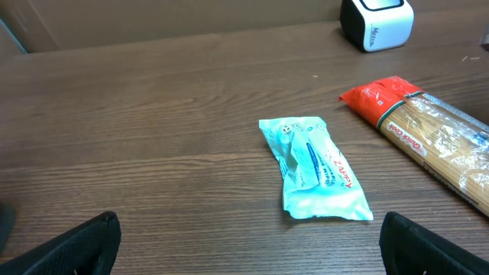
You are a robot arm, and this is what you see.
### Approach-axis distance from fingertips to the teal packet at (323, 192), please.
11.8 centimeters

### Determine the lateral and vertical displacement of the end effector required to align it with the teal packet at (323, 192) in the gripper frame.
7.4 centimeters to the right, then 7.6 centimeters down

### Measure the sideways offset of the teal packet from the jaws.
7.4 centimeters to the right

